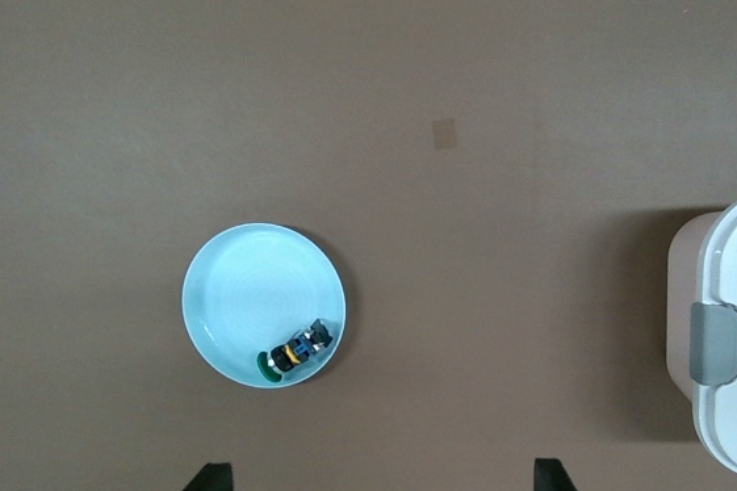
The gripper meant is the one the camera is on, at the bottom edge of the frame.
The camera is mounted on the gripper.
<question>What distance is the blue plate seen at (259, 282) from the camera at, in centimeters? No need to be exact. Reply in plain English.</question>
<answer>It's 57 cm away.</answer>
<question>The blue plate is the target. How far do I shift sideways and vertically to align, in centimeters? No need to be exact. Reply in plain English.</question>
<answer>17 cm left and 2 cm up.</answer>
